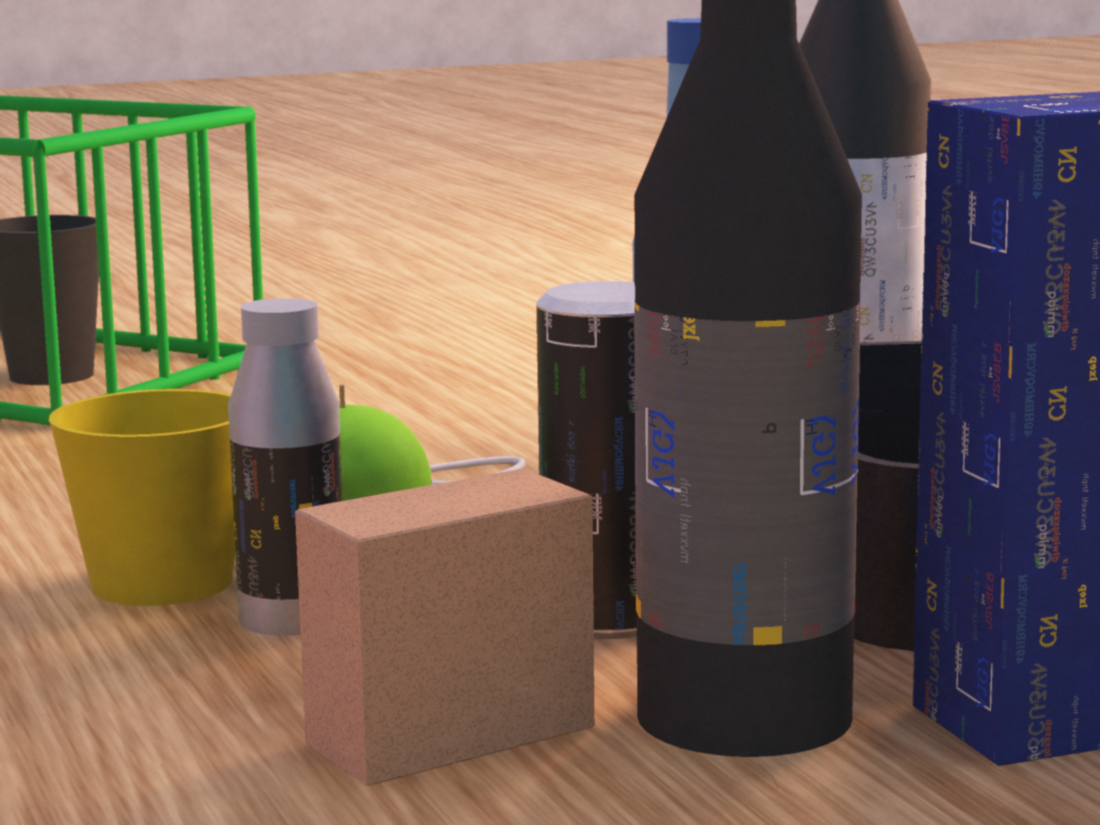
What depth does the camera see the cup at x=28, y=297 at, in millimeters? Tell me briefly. About 1297 millimeters from the camera.
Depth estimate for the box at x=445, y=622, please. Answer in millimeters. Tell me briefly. Looks like 730 millimeters.
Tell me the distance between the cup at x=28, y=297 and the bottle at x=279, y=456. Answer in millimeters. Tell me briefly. Somewhere around 493 millimeters.
